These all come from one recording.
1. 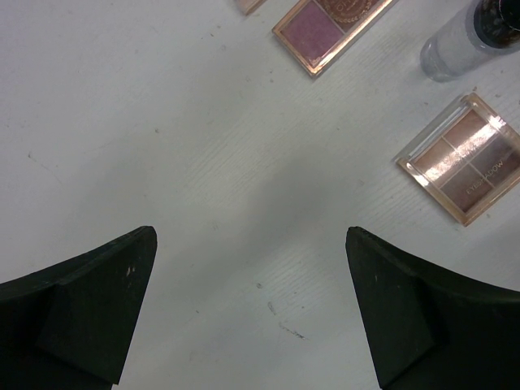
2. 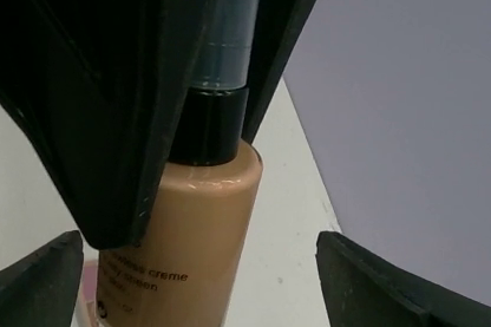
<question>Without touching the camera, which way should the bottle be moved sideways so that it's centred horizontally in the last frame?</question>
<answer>Right.</answer>
